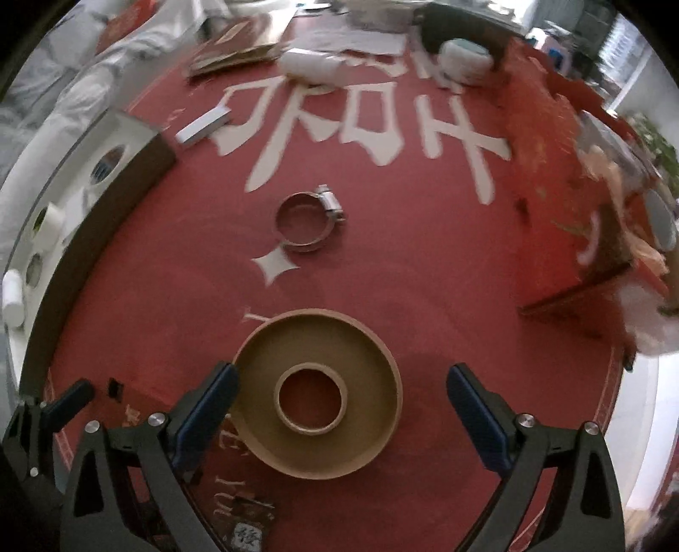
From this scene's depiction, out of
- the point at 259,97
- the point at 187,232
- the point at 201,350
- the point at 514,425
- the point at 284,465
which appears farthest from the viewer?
the point at 259,97

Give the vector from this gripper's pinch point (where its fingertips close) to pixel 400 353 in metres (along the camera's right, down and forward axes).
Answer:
(0.030, -0.003, 0.005)

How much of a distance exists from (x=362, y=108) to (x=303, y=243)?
143 millimetres

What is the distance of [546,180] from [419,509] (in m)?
0.217

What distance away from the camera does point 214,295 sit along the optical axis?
0.461ft

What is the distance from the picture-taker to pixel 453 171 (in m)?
0.170

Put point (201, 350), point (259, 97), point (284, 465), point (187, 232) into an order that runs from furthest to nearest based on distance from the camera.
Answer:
point (259, 97) > point (187, 232) > point (201, 350) > point (284, 465)

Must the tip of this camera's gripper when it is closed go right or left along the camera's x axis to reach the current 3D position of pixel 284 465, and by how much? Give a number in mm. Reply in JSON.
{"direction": "left", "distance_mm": 29}

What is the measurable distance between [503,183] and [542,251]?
7.9 cm

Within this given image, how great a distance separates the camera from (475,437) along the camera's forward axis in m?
0.078

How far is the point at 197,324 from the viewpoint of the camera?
5.34 inches

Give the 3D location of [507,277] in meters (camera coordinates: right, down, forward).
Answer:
(0.108, -0.009, 0.147)

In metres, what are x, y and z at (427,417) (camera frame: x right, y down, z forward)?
(0.046, 0.068, 0.124)

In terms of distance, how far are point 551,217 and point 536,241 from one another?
21mm

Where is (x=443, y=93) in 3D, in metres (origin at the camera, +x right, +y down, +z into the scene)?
(0.107, -0.209, 0.204)

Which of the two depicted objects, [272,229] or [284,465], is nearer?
[284,465]

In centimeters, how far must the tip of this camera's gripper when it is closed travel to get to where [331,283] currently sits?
4.4

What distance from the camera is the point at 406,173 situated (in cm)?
16.7

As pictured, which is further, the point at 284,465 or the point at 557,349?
the point at 557,349

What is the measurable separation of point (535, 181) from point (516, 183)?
33mm

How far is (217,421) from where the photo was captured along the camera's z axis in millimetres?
86

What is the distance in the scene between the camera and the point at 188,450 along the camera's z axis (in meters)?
0.061

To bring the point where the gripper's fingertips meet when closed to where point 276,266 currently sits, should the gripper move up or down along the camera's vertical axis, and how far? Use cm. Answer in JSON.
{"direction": "up", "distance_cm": 5.1}

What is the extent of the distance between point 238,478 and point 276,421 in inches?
1.94

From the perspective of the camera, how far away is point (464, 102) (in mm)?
202

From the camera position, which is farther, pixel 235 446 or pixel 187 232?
pixel 187 232

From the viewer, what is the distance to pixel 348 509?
108 millimetres
